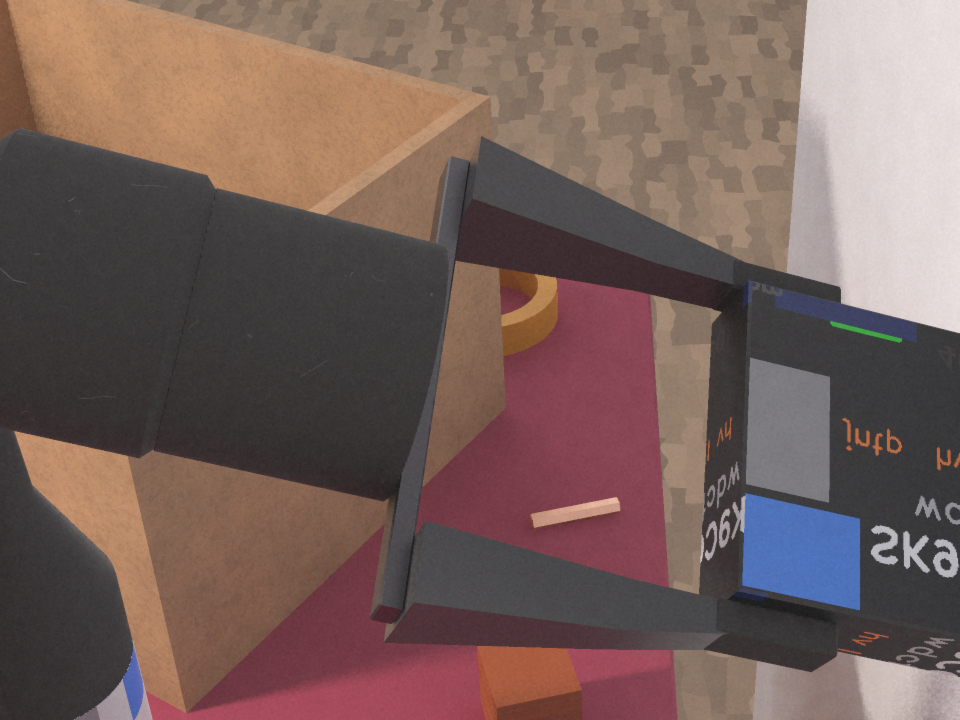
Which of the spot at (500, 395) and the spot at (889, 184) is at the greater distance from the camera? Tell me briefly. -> The spot at (500, 395) is deeper.
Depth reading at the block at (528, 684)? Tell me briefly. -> 78 cm.
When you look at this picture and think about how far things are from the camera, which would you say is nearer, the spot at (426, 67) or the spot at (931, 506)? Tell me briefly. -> Looks like the spot at (931, 506).
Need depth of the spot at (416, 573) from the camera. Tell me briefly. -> Somewhere near 37 cm.
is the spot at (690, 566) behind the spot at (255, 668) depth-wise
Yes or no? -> yes
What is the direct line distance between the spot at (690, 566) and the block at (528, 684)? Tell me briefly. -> My estimate is 124 cm.
